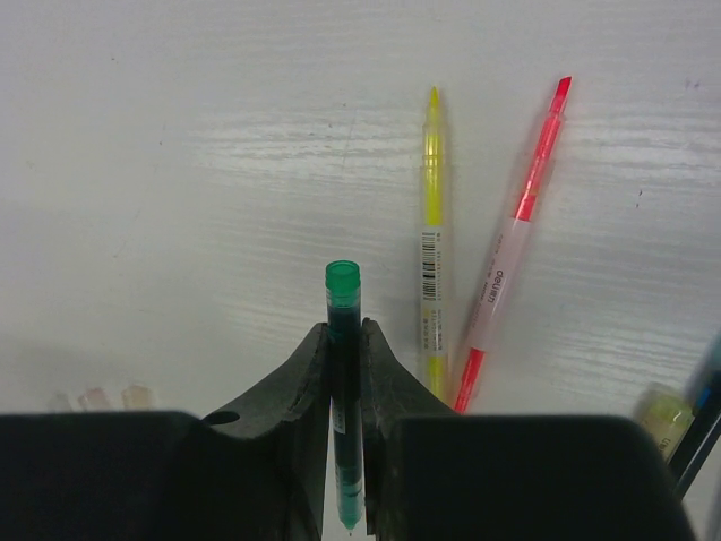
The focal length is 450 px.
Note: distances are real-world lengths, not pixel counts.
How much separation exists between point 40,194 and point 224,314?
0.103 meters

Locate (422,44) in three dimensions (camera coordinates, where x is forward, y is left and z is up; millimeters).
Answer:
(146, -20, 74)

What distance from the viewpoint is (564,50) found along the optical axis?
135 millimetres

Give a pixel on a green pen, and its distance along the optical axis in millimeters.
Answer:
(344, 374), 140 millimeters

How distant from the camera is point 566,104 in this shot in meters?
0.137

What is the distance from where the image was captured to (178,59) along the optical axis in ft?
0.555

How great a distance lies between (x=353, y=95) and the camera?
155 millimetres

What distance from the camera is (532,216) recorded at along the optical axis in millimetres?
148

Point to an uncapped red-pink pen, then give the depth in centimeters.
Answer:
[511, 241], 14.9 centimeters

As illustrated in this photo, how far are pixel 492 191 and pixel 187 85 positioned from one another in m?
0.121

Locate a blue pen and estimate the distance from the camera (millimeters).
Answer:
[698,421], 144 millimeters

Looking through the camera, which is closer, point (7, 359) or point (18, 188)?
point (18, 188)

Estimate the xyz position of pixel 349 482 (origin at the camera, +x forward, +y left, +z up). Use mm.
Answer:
(162, 4, -77)

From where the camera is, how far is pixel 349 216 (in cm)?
16.6

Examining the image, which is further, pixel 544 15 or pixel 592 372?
pixel 592 372

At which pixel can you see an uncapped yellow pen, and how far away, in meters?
[431, 237], 0.155 meters

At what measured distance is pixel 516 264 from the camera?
151mm

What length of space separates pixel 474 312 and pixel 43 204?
0.196 metres

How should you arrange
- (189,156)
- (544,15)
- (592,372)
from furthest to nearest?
(189,156) > (592,372) > (544,15)

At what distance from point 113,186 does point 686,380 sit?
0.231 metres

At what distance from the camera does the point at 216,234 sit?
0.183m
